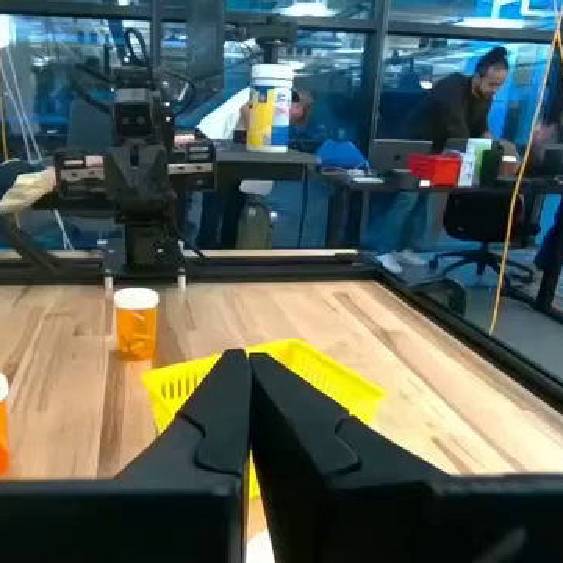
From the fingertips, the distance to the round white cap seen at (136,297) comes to 42 cm.
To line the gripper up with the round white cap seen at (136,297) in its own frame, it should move 8 cm to the left and 14 cm down.
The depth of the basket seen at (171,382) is 39 cm.
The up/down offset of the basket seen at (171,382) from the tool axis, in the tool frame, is 15 cm down.
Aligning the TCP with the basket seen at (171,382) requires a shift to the left.
